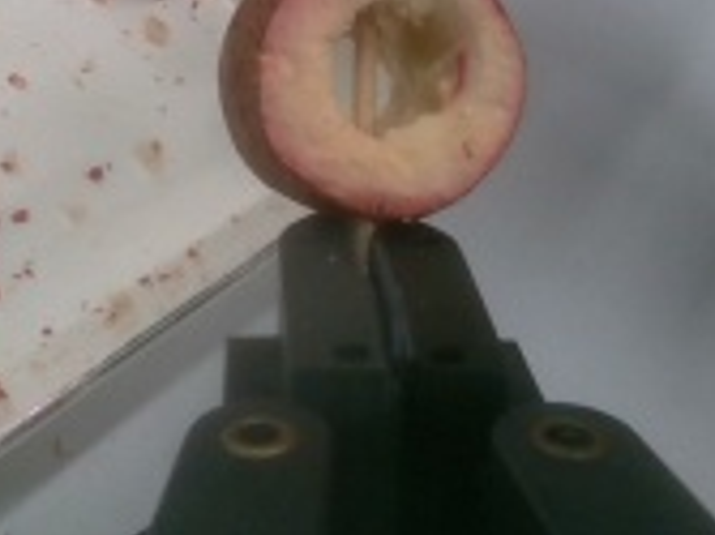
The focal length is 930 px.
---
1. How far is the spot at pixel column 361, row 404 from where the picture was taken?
approx. 7.9 centimetres
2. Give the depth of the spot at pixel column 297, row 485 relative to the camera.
approx. 6.7 centimetres
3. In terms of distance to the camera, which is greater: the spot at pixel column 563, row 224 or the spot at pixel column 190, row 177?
the spot at pixel column 563, row 224
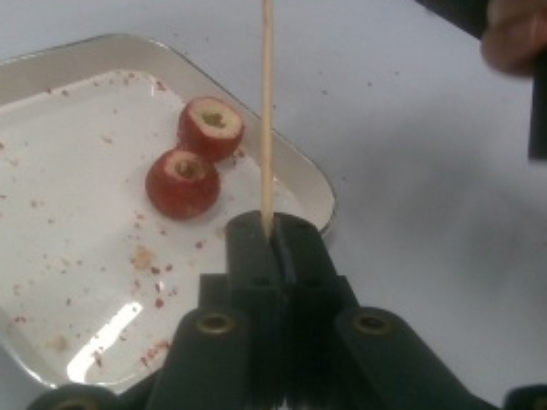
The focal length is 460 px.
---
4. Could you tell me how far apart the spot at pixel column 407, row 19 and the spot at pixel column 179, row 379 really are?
approx. 43.9 centimetres
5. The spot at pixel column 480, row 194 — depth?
approx. 29.1 centimetres
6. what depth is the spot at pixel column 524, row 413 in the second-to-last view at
approx. 7.5 centimetres
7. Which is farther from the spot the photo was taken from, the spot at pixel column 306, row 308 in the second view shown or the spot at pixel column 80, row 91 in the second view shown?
the spot at pixel column 80, row 91 in the second view shown
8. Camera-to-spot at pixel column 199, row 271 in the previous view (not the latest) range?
approx. 16.5 centimetres
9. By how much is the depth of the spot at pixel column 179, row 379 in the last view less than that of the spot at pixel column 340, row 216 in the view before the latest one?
5.0 centimetres
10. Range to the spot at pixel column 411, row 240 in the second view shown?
approx. 24.1 centimetres
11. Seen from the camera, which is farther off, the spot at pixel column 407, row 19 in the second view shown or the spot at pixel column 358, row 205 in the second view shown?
the spot at pixel column 407, row 19 in the second view shown
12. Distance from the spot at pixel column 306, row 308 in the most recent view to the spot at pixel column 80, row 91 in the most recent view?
approx. 18.6 centimetres
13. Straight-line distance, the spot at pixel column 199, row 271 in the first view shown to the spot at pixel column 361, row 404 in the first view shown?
approx. 9.1 centimetres
